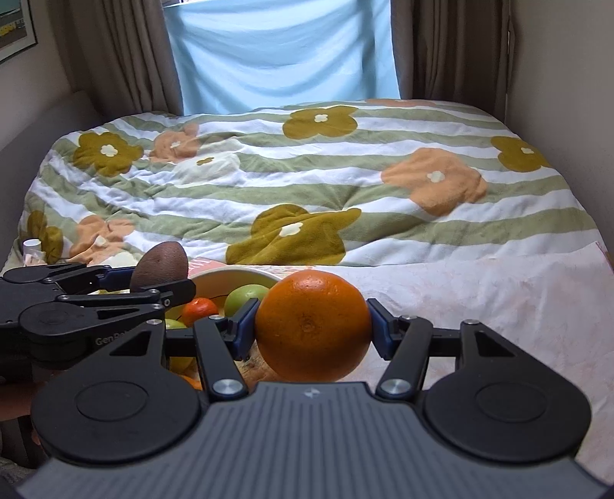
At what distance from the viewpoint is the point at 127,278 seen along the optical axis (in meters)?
0.205

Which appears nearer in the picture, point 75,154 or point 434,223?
point 434,223

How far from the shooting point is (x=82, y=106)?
1.052 m

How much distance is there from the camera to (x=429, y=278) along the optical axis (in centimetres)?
31.1

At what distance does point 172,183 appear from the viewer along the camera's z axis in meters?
0.877

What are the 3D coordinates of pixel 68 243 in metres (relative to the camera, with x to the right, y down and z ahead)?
(-0.771, 0.026, 0.669)

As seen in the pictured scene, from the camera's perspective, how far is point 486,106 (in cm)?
111.9

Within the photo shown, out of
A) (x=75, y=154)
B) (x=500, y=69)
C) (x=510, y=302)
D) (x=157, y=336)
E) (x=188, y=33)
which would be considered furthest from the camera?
(x=188, y=33)

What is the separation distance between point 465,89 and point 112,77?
1794mm

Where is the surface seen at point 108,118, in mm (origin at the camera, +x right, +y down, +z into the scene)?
(-1133, -661, 1217)

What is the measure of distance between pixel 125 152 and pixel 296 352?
122.7 centimetres

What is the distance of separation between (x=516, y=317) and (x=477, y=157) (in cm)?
69.5

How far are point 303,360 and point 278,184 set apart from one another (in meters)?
0.713

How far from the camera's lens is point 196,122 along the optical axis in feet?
3.598

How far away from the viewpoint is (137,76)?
1.092 meters

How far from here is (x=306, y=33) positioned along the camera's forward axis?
3.752ft

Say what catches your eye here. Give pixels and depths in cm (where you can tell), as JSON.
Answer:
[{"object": "bowl", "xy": [234, 277], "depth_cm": 29.9}, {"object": "white sheet", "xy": [480, 292], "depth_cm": 27.7}, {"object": "blue cloth", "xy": [284, 54], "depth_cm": 122.0}, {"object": "orange", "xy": [313, 326], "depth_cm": 10.8}, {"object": "bed", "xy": [345, 161], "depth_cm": 81.0}, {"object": "tangerine", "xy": [200, 310]}]

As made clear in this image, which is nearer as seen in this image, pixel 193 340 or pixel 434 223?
pixel 193 340
